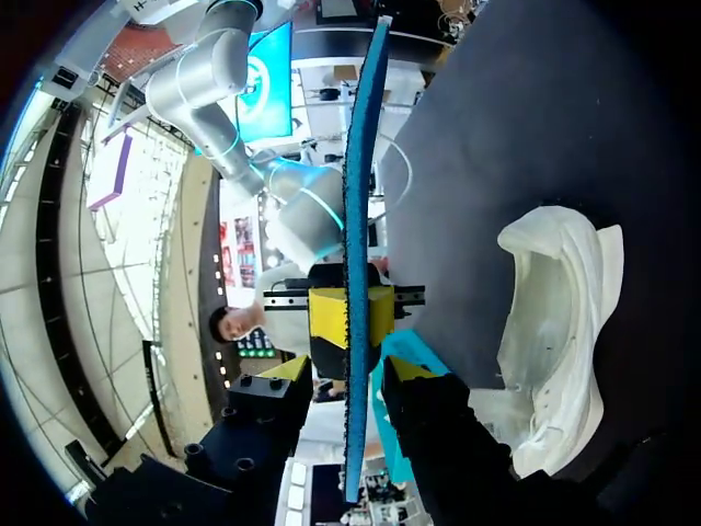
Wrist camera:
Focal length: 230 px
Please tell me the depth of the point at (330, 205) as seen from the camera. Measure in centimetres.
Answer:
33.7 cm.
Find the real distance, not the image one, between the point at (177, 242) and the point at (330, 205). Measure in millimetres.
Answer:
6348 mm.
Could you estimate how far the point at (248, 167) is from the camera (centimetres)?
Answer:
50.7 cm.
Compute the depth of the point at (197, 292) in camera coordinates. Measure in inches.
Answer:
209.3 in.
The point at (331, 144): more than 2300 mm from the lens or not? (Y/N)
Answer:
Y.
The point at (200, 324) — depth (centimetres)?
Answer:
535.4 cm.
